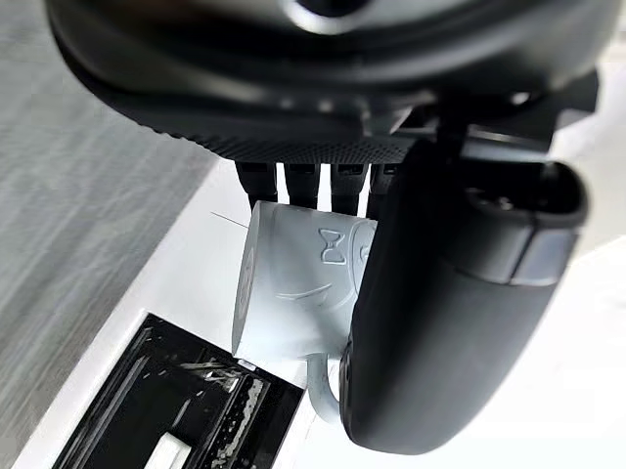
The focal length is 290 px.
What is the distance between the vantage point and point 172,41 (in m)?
0.041

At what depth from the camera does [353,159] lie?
8.3 centimetres

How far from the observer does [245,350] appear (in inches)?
4.51

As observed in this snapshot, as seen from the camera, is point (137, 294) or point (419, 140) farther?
point (137, 294)

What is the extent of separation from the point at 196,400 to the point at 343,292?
0.656 m

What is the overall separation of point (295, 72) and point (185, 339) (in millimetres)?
1069

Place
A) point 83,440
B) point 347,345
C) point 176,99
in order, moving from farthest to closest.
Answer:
point 83,440
point 347,345
point 176,99

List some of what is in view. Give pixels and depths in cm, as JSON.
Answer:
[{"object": "cup", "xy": [298, 285], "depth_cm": 10.6}]

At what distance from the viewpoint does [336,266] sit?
0.364 feet

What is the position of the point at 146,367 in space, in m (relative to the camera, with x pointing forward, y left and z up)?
(0.640, 0.402, -0.261)

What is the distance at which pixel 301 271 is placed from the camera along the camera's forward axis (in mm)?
108

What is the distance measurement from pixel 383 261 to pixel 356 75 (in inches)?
1.22

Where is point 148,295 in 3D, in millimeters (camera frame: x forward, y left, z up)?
(1008, 625, -159)

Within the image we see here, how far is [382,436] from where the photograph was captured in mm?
66

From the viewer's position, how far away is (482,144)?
0.044 metres

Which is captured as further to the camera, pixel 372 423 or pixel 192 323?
pixel 192 323

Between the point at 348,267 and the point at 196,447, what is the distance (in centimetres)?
67.1

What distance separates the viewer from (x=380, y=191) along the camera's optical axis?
125 millimetres
